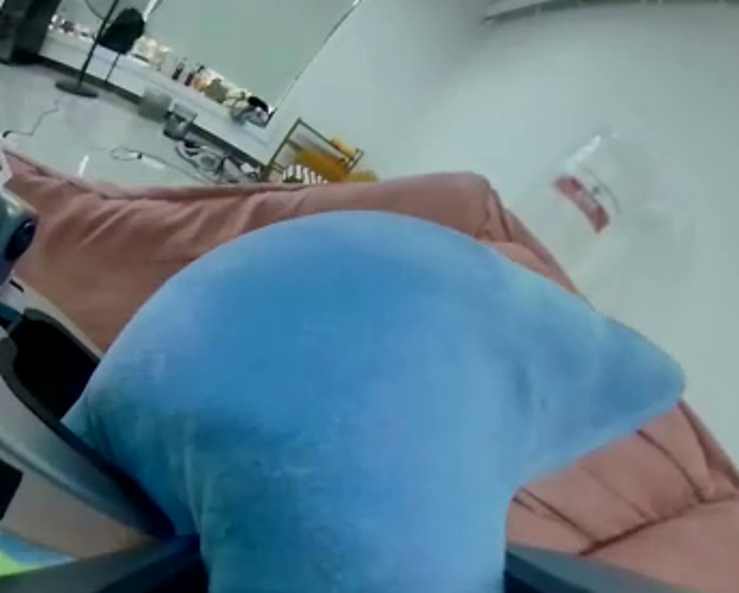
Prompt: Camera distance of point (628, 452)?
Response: Close to 21.2 centimeters.

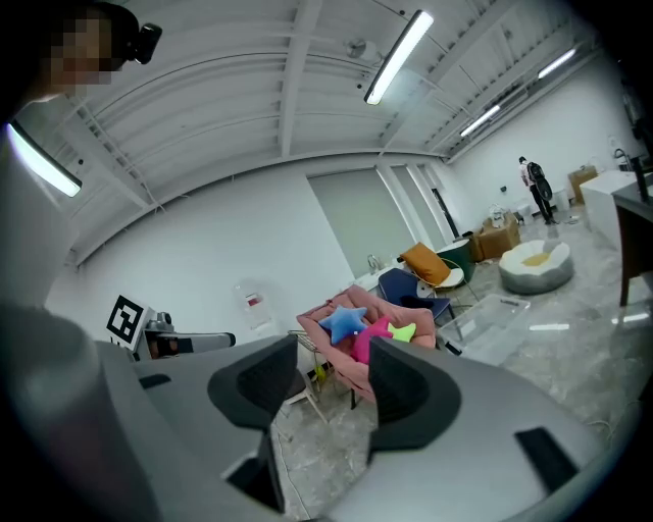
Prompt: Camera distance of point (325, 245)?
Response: Close to 191.1 centimeters.

